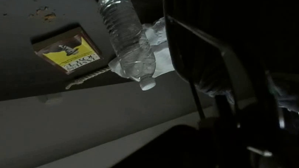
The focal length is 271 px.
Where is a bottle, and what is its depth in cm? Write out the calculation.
Position in the image: (129, 37)
Edge pixels: (113, 47), (145, 33)
Span in pixels = √((145 − 113)² + (47 − 33)²) = 35 px
True span ≈ 6.5 cm
Distance = focal length × true span ÷ span in pixels = 271 × 6.5 ÷ 35 = 50.3 cm
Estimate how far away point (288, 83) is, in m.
0.501
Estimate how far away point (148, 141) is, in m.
1.344
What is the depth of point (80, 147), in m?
1.152
